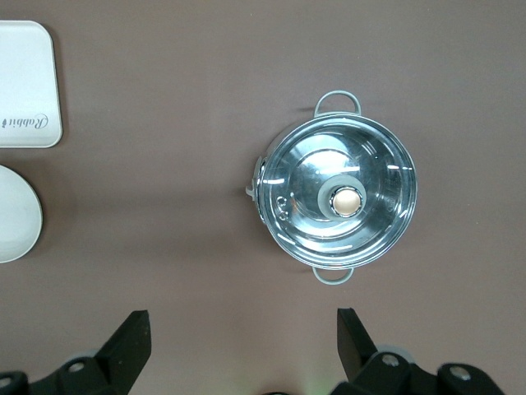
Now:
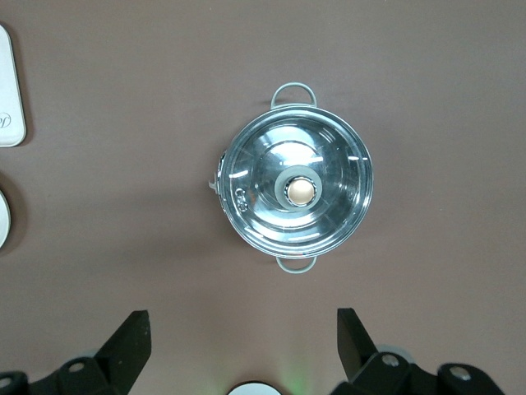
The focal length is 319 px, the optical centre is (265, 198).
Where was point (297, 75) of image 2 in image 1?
[336, 83]
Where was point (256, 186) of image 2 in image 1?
[292, 194]
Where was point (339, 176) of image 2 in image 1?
[375, 186]
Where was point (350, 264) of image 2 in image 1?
[381, 276]
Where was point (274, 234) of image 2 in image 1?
[312, 244]
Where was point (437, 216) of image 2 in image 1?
[473, 229]
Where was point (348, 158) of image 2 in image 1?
[389, 168]
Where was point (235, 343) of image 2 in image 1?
[261, 352]
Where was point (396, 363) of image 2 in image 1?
on the gripper
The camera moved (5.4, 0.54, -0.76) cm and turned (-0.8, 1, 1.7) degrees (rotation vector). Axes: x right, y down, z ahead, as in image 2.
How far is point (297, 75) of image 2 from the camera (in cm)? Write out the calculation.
Same point in image 1: (336, 83)
Lens distortion: small
Without the rotation = (336, 83) rotated by (0.8, -1, -1.7) degrees = (327, 76)
Parallax in x = 327 - 297 = 30 px
Pixels from centre = 327 - 265 = 62 px
Depth = (focal length * move right - pixels from centre * move ahead) / parallax = (319 * 5.4 - 62 * (-0.76)) / 30 = (1722.6 - (-47.12)) / 30 = 1769.72 / 30 = 59.0 cm
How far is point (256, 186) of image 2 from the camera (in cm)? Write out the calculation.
Same point in image 1: (292, 194)
Lens distortion: small
Without the rotation = (292, 194) rotated by (0.8, -1, -1.7) degrees = (286, 189)
Parallax in x = 286 - 256 = 30 px
Pixels from centre = 286 - 265 = 21 px
Depth = (focal length * move right - pixels from centre * move ahead) / parallax = (319 * 5.4 - 21 * (-0.76)) / 30 = (1722.6 - (-15.96)) / 30 = 1738.56 / 30 = 58.0 cm
